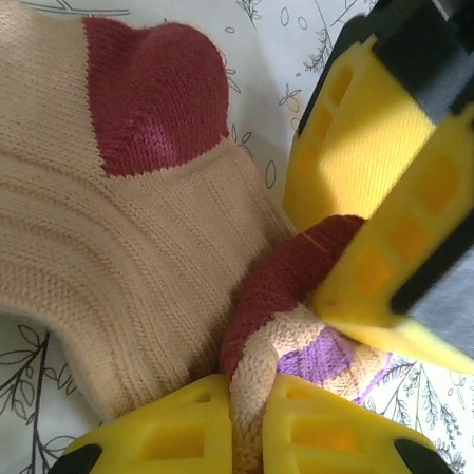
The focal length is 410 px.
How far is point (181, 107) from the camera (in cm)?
10.1
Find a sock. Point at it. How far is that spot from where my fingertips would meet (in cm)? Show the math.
Where the fingertips would meet: pixel (246, 397), depth ≈ 9.4 cm
Sock: pixel (79, 195), depth ≈ 8.6 cm
Forward = object depth - fingertip depth = 8.6 - 9.4 = -0.8 cm
Right of the fingertips ≈ -3.5 cm
Down from the fingertips ≈ -4.5 cm
Straight-line distance = √(forward² + right² + down²) = √((-0.8)² + (-3.5)² + (-4.5)²) = 5.8 cm
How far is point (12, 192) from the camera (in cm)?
8.0
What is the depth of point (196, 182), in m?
0.106
